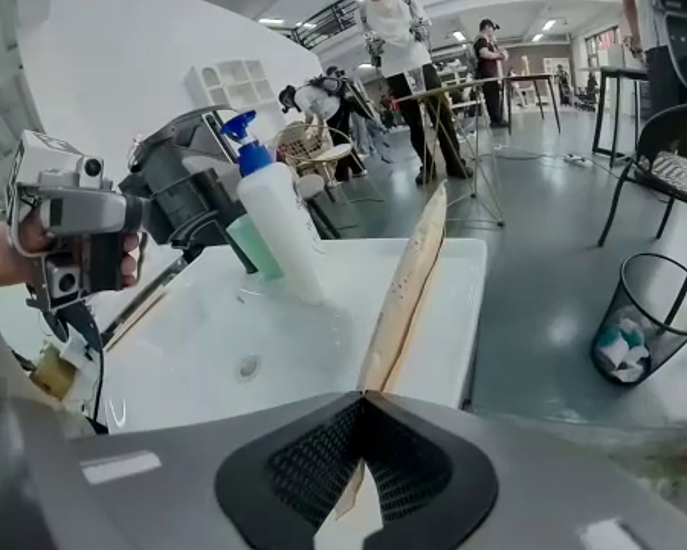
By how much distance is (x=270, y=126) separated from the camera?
272.3 cm

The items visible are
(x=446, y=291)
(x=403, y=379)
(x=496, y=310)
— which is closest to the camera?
(x=403, y=379)

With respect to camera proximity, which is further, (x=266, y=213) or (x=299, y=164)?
(x=299, y=164)

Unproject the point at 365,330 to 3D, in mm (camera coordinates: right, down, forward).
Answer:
(19, 50, 202)

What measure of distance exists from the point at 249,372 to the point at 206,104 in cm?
302.4

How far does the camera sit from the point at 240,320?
0.31 metres

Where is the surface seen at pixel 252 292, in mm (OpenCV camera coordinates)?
(-141, 27, 347)

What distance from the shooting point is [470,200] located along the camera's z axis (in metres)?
1.23

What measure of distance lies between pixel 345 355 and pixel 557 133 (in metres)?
3.26

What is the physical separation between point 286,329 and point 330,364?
8.4 centimetres

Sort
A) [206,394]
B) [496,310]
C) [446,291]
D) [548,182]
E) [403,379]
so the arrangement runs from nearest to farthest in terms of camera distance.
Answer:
1. [403,379]
2. [446,291]
3. [206,394]
4. [496,310]
5. [548,182]

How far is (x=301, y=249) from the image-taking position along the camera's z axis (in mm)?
225

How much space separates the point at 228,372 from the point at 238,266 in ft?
0.79

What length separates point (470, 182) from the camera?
1406 mm

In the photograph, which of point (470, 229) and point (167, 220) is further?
point (167, 220)

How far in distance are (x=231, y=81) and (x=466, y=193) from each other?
9.515 ft

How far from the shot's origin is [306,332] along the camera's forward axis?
9.36 inches

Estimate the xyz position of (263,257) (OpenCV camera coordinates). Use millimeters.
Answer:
(-113, -25, 317)

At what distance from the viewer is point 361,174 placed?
2452 mm

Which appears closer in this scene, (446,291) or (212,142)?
(446,291)

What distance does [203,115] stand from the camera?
3.587ft

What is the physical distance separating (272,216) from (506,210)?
4.269ft

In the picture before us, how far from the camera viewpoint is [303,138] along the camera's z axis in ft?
5.50
